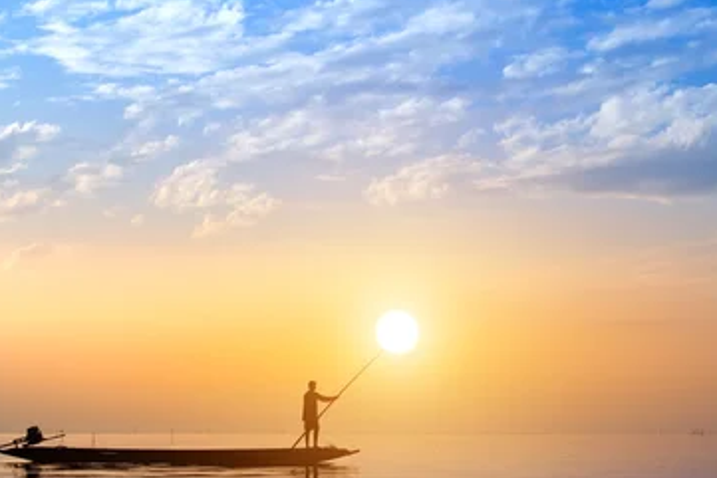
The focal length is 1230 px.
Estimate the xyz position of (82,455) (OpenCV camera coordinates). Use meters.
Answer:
(-12.63, 9.91, 56.15)

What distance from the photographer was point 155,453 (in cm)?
5653

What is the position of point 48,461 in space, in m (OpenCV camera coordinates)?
(-14.02, 10.07, 55.53)

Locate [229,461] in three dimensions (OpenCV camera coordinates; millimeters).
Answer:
(-5726, 9870, 54371)

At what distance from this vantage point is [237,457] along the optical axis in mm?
54501

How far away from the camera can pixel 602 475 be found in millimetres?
53636

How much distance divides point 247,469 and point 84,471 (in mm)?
7035

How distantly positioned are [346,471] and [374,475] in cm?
258

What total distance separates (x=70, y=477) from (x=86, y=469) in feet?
22.0

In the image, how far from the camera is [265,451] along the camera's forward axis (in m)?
54.8

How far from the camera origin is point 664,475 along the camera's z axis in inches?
2101

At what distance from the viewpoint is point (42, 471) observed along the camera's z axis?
173ft

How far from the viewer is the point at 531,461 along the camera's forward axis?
240ft

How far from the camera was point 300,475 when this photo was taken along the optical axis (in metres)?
48.3

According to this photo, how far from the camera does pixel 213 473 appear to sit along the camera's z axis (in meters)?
50.1
